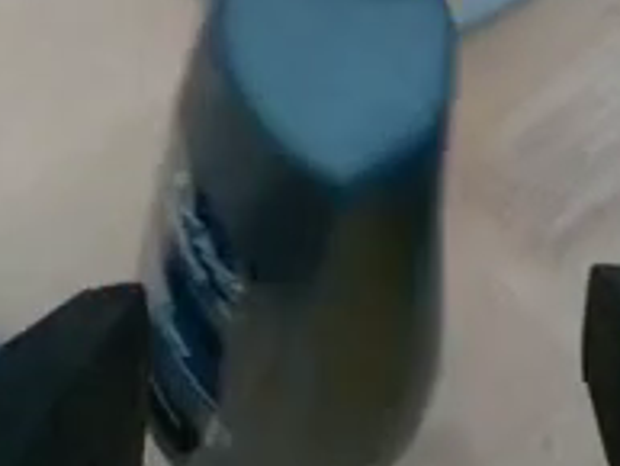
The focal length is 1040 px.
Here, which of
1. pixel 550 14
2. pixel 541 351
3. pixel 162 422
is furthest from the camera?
pixel 550 14

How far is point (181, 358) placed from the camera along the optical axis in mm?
125

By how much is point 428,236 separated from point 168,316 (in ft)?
0.113

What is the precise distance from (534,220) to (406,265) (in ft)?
0.328

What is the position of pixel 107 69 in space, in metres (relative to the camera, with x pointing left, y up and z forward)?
(0.042, 0.034, 0.213)

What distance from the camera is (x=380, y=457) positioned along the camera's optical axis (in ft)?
0.449

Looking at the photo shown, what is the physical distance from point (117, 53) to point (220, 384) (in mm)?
112

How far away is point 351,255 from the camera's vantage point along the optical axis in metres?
0.103

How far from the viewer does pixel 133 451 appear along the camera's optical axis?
0.097 metres

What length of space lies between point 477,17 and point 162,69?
2.63 inches

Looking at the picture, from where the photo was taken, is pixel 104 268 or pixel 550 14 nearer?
pixel 104 268

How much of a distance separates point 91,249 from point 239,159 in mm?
103

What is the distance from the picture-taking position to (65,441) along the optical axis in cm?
7.6

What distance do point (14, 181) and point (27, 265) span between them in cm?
1.8

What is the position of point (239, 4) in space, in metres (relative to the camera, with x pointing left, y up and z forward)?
(0.007, 0.022, 0.099)

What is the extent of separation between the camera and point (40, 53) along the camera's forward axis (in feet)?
0.704

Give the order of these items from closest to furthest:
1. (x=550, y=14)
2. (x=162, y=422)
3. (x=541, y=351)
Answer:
1. (x=162, y=422)
2. (x=541, y=351)
3. (x=550, y=14)

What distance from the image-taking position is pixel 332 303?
108mm

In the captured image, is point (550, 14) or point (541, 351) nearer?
point (541, 351)

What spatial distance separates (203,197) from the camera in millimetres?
107

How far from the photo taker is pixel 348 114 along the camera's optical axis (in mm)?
95

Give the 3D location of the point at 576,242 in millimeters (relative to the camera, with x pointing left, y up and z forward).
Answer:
(-50, -1, 200)

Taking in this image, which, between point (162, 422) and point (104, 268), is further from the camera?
point (104, 268)
